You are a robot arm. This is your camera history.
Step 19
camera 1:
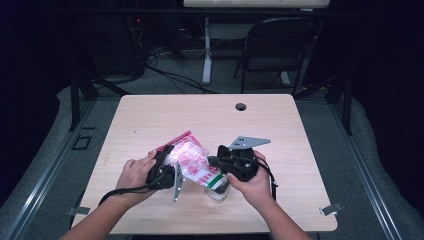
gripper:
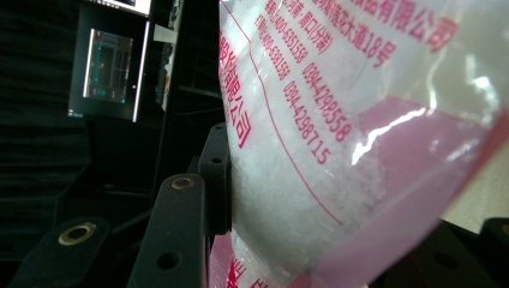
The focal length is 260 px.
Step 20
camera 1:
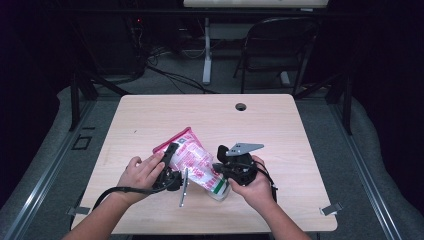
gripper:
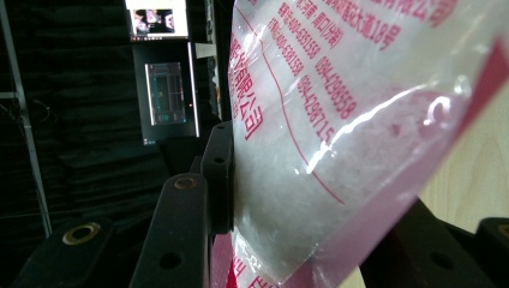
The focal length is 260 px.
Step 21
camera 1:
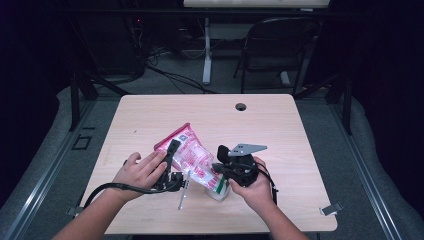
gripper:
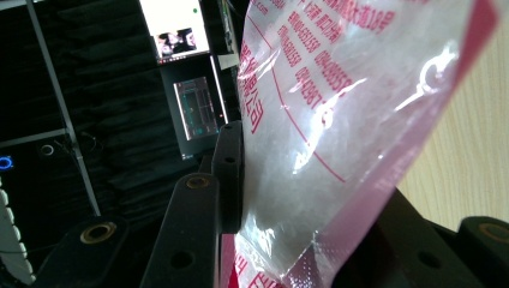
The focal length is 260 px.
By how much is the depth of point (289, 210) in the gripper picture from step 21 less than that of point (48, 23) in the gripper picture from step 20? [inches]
97.7 inches
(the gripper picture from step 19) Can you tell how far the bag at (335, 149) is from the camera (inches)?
around 2.6 inches
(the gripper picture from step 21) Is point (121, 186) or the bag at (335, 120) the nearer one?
the bag at (335, 120)
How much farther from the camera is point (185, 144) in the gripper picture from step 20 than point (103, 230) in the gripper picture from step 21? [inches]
88.3 inches
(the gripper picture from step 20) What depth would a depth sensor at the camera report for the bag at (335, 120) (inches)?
around 2.5 inches
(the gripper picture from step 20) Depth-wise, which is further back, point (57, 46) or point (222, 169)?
point (57, 46)
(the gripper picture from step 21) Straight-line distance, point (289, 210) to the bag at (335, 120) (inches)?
around 1.1 inches
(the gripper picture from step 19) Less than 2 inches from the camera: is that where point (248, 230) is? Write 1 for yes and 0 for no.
0
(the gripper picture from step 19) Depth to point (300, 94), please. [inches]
around 2.9 inches
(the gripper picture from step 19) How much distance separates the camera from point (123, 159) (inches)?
around 87.9 inches
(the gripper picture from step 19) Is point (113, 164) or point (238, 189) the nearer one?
point (238, 189)
